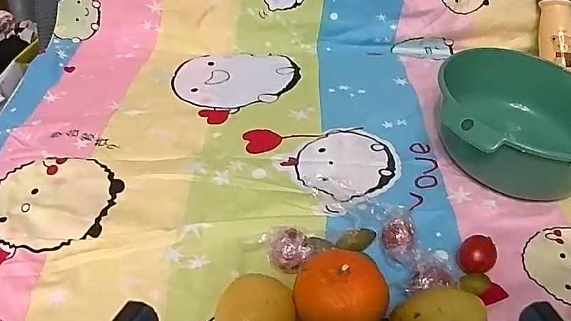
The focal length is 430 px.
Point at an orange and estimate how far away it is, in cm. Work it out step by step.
Position in the image: (340, 294)
Edge pixels: (295, 309), (384, 280)
Size in the image = √((384 - 295)² + (309 - 280)²) = 94 px
Actual size ≈ 6.2 cm
Distance from the camera = focal length · actual size / size in the image = 430 · 6.2 / 94 = 28.4 cm
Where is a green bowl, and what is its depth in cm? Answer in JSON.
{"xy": [527, 121], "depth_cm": 49.7}
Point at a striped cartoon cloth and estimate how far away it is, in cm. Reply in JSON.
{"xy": [176, 117], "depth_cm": 45.7}
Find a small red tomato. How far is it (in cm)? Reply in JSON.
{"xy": [477, 251], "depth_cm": 32.6}
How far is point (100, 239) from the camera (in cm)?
32.3
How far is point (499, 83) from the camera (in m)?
0.50
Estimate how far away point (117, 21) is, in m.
0.56
